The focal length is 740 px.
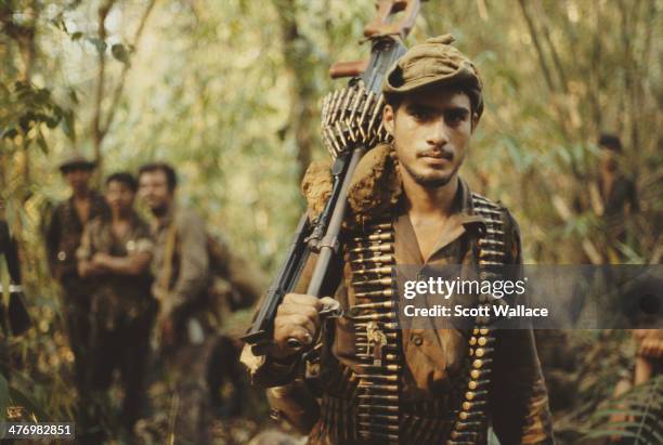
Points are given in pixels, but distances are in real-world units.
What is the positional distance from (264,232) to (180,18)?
159 inches

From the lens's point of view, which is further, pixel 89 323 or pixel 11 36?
pixel 89 323

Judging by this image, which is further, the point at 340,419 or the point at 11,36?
the point at 11,36

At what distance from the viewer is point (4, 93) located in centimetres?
342

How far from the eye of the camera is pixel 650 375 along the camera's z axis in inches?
158

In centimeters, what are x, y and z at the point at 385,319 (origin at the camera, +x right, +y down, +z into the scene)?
(18, 33, 251)

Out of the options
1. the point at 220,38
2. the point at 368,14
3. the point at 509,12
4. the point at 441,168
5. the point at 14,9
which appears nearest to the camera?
the point at 441,168

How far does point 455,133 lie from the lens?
2439 mm

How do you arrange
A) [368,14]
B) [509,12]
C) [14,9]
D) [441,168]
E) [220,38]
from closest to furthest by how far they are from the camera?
1. [441,168]
2. [14,9]
3. [368,14]
4. [220,38]
5. [509,12]

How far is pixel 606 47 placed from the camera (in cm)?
889

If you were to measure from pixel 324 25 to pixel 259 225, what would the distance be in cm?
591

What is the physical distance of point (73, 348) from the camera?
5.60 metres

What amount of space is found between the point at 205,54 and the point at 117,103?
1921 mm

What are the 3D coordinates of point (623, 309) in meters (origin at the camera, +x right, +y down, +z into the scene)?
(2.29, 0.68, 5.78)

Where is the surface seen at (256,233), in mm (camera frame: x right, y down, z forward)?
(-1095, 158, 10703)

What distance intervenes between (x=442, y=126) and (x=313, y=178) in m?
0.53

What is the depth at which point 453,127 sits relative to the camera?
244cm

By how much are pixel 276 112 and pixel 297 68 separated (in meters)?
0.63

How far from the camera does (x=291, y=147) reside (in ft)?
29.8

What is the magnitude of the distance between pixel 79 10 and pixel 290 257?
2.40 m

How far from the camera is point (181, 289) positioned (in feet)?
19.0

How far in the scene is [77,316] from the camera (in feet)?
20.3

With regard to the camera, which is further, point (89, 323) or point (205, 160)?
point (205, 160)
